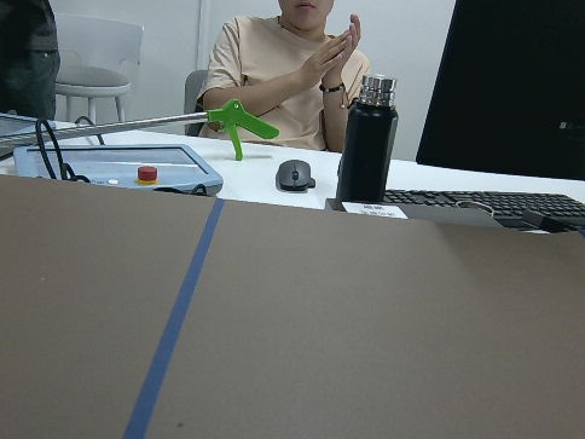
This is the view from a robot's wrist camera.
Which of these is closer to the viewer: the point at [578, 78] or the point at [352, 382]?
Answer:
the point at [352, 382]
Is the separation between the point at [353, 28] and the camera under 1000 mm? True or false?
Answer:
false
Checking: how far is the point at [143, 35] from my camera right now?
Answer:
2180 mm
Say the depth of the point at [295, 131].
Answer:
1509 mm
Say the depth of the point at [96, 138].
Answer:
1041 mm
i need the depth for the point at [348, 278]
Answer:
460 mm
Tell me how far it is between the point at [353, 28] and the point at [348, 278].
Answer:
1058 mm
